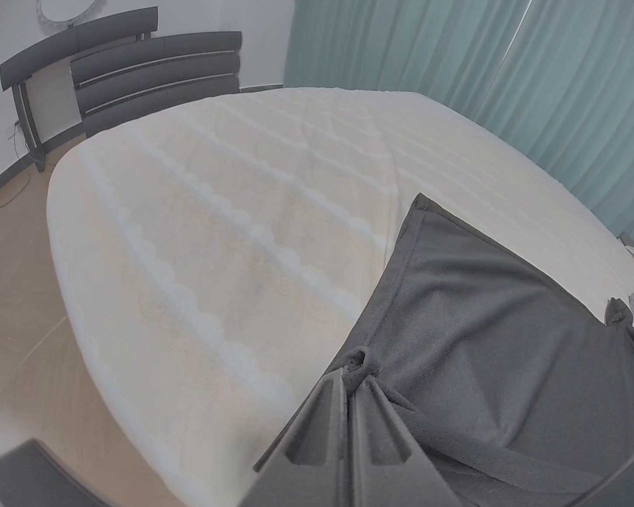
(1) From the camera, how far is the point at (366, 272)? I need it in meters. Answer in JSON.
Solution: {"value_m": 0.181}
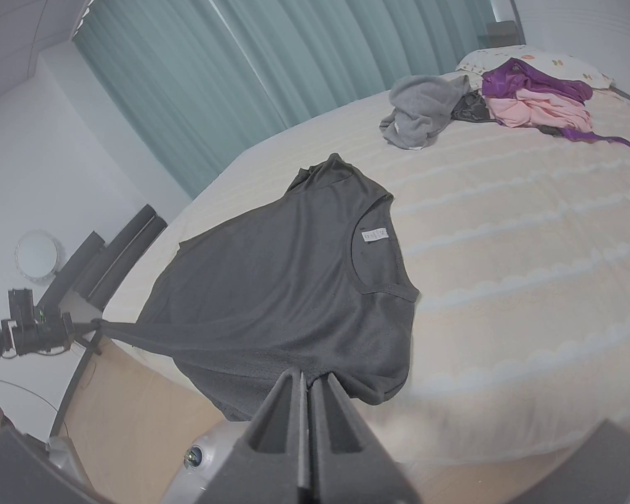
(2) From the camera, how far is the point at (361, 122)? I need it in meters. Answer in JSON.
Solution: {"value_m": 0.702}
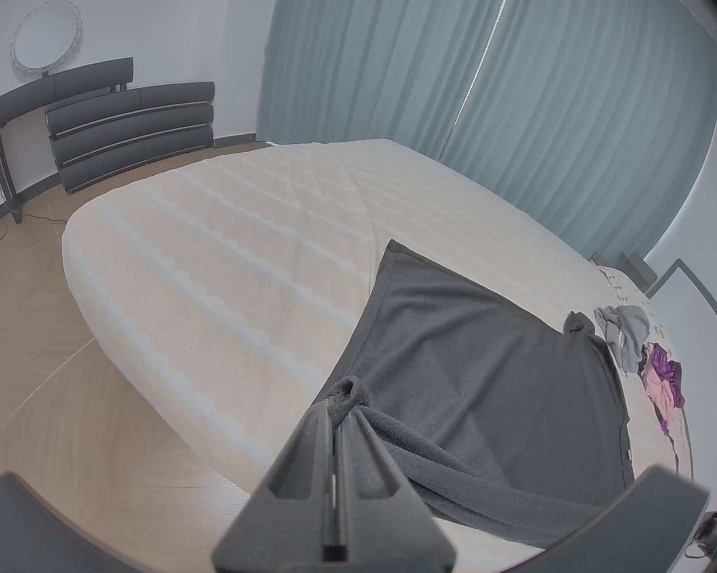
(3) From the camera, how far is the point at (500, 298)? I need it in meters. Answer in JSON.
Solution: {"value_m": 0.370}
